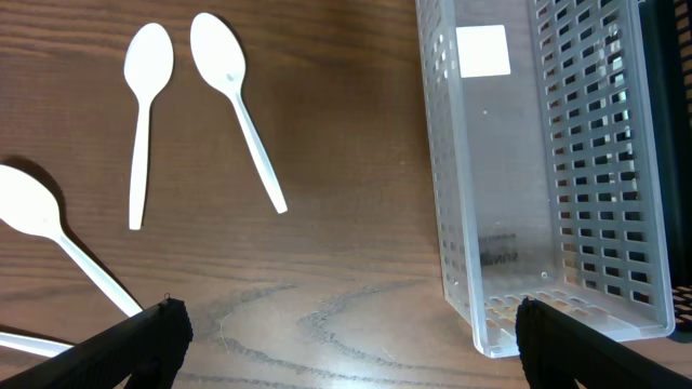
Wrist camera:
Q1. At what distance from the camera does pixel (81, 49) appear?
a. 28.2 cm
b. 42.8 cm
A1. a

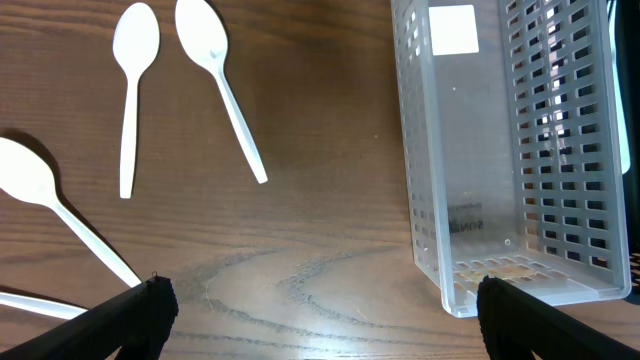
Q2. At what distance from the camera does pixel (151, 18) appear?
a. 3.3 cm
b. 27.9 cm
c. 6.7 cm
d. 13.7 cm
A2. b

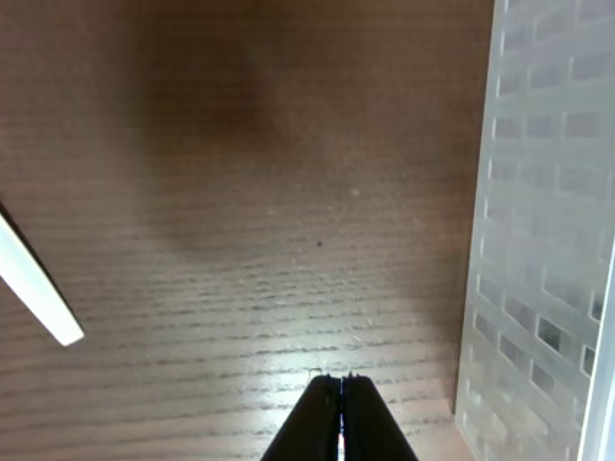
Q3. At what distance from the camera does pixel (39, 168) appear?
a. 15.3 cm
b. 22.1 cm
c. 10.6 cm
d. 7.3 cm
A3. a

